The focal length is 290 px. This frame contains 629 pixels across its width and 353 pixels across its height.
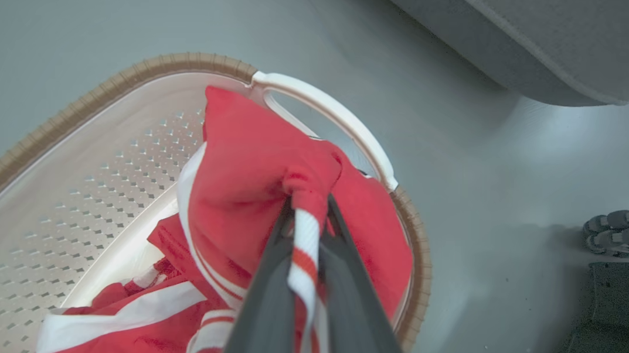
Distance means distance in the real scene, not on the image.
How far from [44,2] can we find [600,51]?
1.976ft

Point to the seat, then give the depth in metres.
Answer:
(557, 31), 0.246 metres

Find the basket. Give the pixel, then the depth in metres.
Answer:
(118,89), 0.166 metres

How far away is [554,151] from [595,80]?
0.185m

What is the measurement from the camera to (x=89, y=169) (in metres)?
0.191

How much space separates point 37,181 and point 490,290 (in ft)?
1.428

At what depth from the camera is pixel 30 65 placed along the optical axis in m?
0.316

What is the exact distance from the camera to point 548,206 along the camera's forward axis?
386mm

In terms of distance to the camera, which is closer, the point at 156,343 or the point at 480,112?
the point at 156,343

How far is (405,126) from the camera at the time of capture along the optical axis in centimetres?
38.4

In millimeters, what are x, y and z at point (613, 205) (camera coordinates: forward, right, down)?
(404, 442, 43)

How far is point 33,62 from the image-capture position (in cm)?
31.8

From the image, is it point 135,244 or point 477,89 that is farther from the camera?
point 477,89

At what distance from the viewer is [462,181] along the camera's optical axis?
375mm

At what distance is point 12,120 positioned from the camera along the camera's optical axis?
0.976ft

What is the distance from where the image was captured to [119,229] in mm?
261

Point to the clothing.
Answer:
(248, 171)

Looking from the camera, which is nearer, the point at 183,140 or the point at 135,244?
the point at 183,140

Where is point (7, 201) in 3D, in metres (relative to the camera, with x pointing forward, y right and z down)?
(0.155, -0.174, 0.014)

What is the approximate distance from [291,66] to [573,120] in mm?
440
